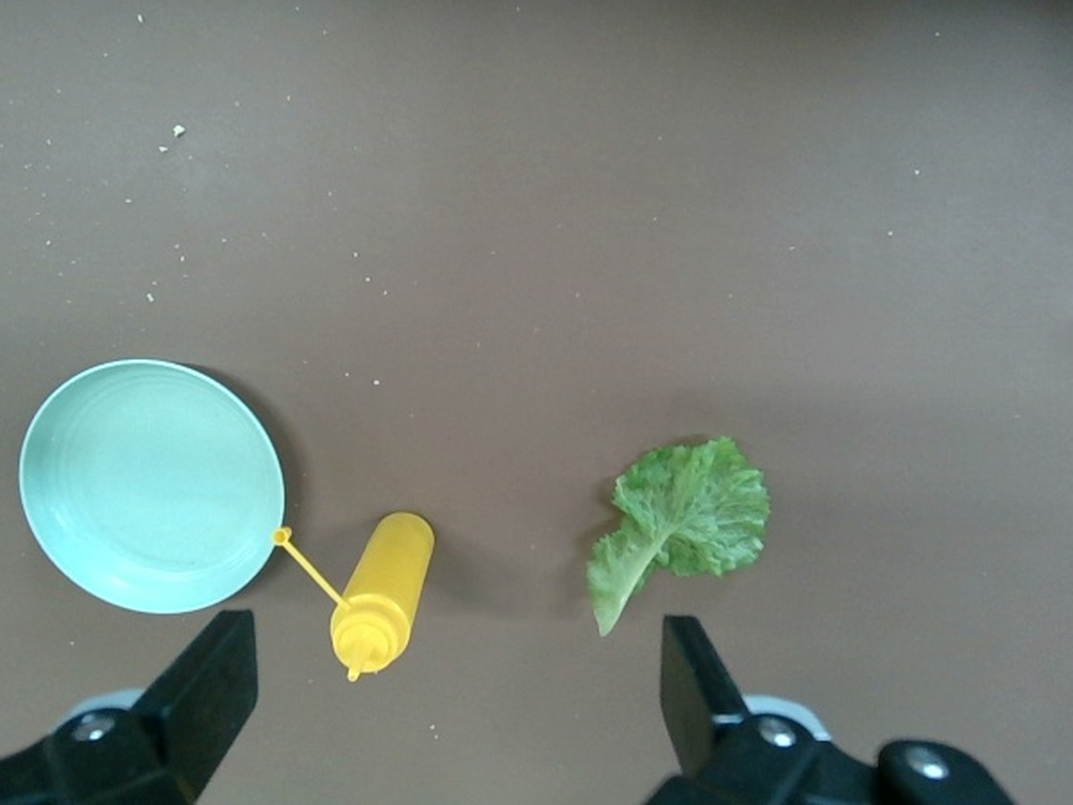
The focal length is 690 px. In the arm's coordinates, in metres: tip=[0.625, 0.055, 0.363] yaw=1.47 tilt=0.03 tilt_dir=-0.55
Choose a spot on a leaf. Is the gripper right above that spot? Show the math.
Leaf: at (694, 501)
Spot straight below the gripper: (497, 389)
Gap right in the image ≈ 0.147 m
Gap up in the image ≈ -0.085 m
Image right, in the arm's axes = (cos(yaw), sin(yaw)) = (cos(1.47), sin(1.47)) = (0.101, 0.995)
Image up, in the arm's axes = (-sin(yaw), cos(yaw)) = (-0.995, 0.101)
Move = gap right * image right + gap up * image up = 0.147 * (0.101, 0.995) + (-0.085) * (-0.995, 0.101) = (0.099, 0.138) m
Target = tip + move = (0.625, 0.055) + (0.099, 0.138) = (0.724, 0.193) m
Length of the move = sqrt(0.099^2 + 0.138^2) = 0.170 m
Lined up (within 0.02 m)? 0.170 >= 0.02, so no
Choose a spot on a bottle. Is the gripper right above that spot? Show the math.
Bottle: at (372, 621)
Spot straight below the gripper: (497, 389)
Gap right in the image ≈ -0.070 m
Gap up in the image ≈ -0.110 m
Image right, in the arm's axes = (cos(yaw), sin(yaw)) = (cos(1.47), sin(1.47)) = (0.101, 0.995)
Image up, in the arm's axes = (-sin(yaw), cos(yaw)) = (-0.995, 0.101)
Move = gap right * image right + gap up * image up = -0.070 * (0.101, 0.995) + (-0.110) * (-0.995, 0.101) = (0.102, -0.081) m
Target = tip + move = (0.625, 0.055) + (0.102, -0.081) = (0.727, -0.026) m
Length of the move = sqrt(0.102^2 + (-0.081)^2) = 0.130 m
Lined up (within 0.02 m)? 0.130 >= 0.02, so no
